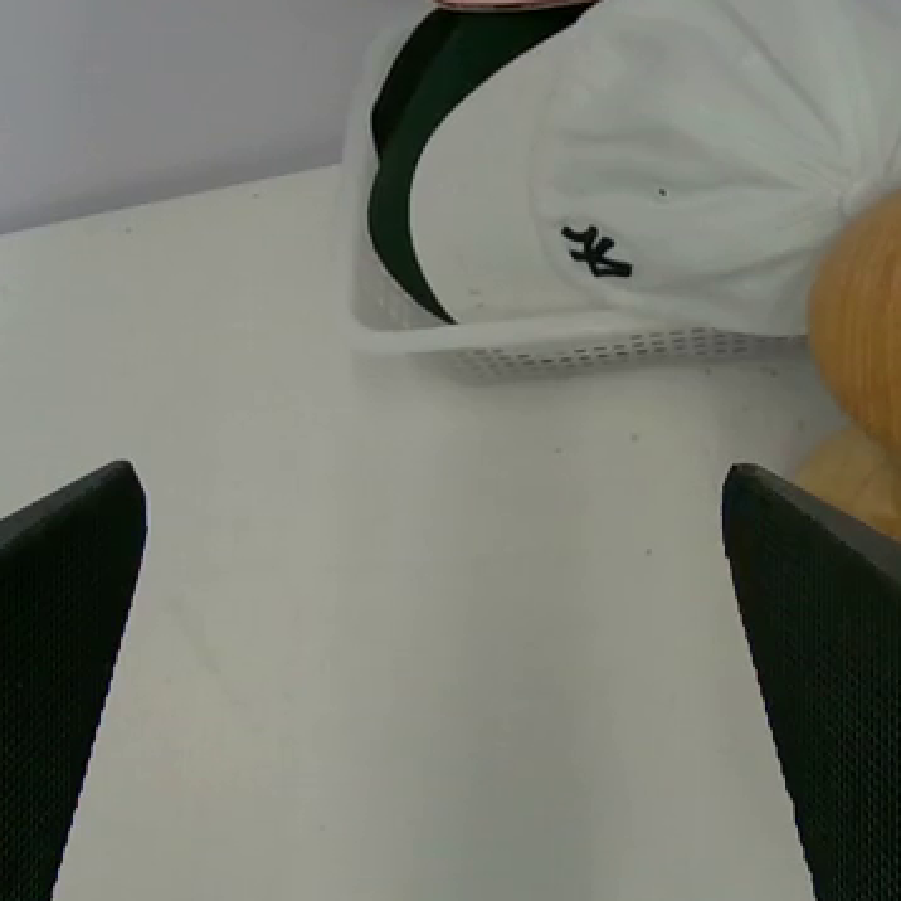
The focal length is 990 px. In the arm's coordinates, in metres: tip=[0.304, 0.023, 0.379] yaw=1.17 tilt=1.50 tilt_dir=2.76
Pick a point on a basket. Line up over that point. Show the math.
Basket: pixel (386, 323)
Where the gripper would land: (685, 848)
Gap right in the image ≈ -0.117 m
Gap up in the image ≈ 0.255 m
Image right, in the arm's axes = (cos(yaw), sin(yaw)) = (cos(1.17), sin(1.17)) = (0.390, 0.921)
Image up, in the arm's axes = (-sin(yaw), cos(yaw)) = (-0.921, 0.390)
Move = gap right · image right + gap up · image up = -0.117 · (0.390, 0.921) + 0.255 · (-0.921, 0.390) = (-0.280, -0.008) m
Goal = tip + move = (0.304, 0.023) + (-0.280, -0.008) = (0.024, 0.015) m
Length of the move = √((-0.280)² + (-0.008)²) = 0.280 m
Lined up before the move (within 0.02 m)? 0.280 ≥ 0.02, so no
